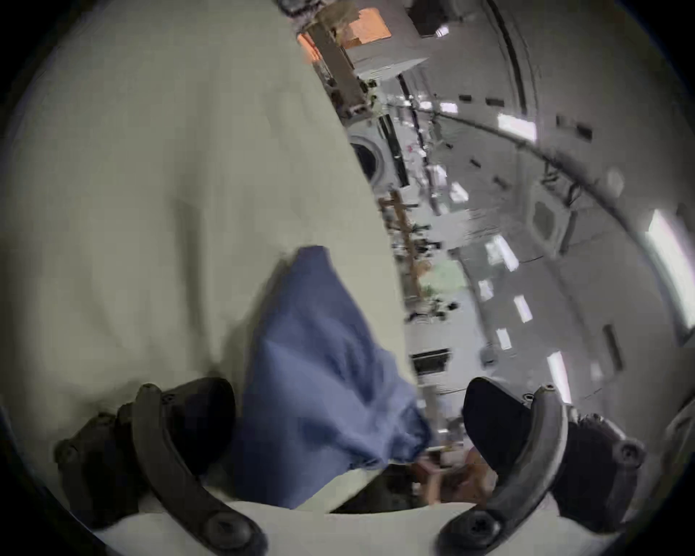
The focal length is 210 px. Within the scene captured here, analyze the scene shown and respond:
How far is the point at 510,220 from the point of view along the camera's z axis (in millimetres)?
5676

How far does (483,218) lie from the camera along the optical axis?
19.226 ft

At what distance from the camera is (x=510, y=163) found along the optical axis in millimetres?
4779

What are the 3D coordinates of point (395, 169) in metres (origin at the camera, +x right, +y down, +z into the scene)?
(0.341, -0.783, 1.327)

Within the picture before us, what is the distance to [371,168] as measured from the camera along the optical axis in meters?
1.35

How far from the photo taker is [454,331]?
230.57 inches

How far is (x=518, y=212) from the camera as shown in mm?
5263

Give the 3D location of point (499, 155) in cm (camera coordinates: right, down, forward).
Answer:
(543.0, -443.9, 519.7)

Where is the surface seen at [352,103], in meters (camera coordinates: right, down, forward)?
(0.034, -1.235, 1.112)

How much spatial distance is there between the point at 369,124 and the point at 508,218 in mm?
7241

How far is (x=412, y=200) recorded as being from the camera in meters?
7.08

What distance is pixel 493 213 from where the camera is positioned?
5.69m

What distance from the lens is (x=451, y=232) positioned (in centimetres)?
637.2
